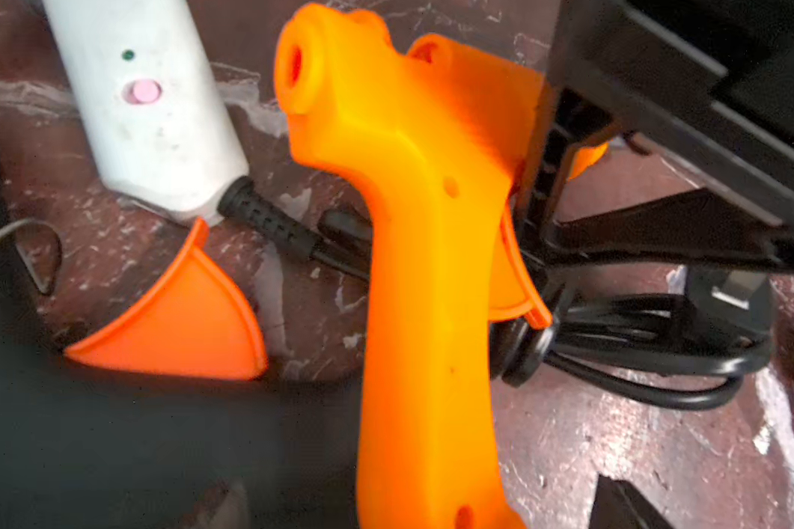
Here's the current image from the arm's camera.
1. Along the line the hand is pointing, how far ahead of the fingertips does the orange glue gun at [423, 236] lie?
About 1.6cm.
